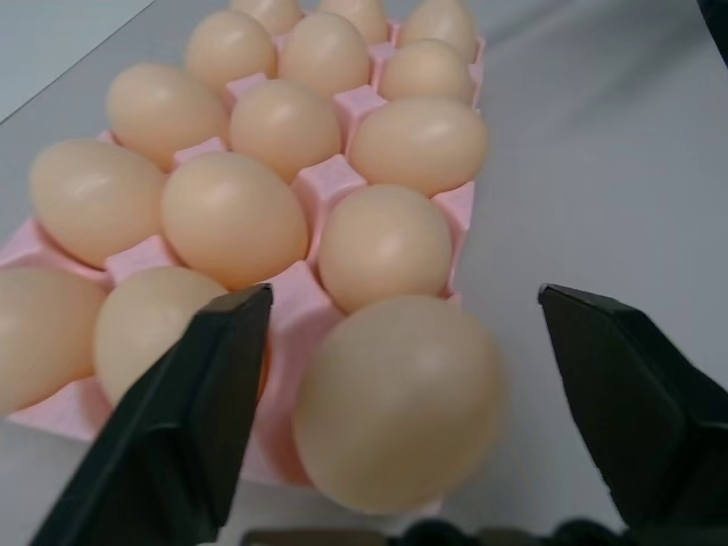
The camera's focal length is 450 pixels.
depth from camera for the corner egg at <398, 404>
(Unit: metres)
Roughly 0.084 metres.
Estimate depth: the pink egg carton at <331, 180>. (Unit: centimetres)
Roughly 14.6 centimetres.
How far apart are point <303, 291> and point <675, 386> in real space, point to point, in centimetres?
Roughly 8.7 centimetres.
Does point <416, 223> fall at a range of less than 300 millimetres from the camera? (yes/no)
Yes.
